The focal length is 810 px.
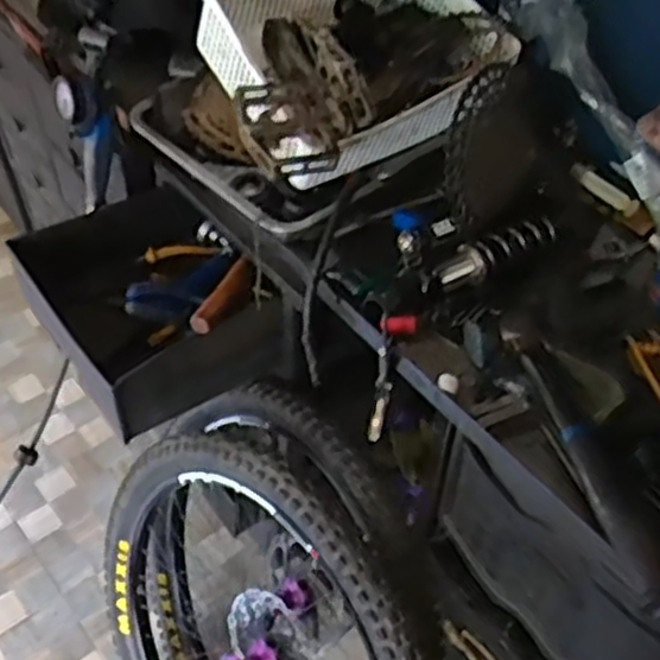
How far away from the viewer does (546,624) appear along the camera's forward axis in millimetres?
858

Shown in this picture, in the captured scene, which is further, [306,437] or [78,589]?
[78,589]

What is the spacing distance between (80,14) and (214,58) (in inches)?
11.92

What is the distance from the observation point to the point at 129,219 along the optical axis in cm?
123.4

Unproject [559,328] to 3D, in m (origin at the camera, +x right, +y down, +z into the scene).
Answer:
(0.239, -0.002, 0.829)

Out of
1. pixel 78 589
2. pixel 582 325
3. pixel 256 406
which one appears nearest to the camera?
pixel 582 325

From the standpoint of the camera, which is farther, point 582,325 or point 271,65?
point 271,65

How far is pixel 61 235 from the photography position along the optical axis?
1.18 meters

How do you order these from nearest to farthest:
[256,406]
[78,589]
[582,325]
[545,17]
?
1. [582,325]
2. [545,17]
3. [256,406]
4. [78,589]

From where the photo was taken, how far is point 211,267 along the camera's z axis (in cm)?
121.1

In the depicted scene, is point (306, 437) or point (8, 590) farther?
point (8, 590)

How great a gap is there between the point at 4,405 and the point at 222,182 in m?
1.17

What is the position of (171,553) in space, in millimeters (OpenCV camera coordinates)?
(-275, 391, 1411)

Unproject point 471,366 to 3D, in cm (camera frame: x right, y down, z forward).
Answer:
(15.3, 3.9, 86.1)

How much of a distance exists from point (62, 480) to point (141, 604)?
0.47 meters

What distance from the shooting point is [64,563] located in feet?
5.11

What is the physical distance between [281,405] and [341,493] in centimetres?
15.0

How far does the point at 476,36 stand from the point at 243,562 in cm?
105.1

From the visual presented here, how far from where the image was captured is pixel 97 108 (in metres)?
1.13

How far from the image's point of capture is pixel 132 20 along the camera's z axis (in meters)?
1.18

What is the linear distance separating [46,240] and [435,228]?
56.6 cm

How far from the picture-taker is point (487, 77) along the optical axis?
2.979 feet

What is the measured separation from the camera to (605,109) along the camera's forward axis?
36.58 inches
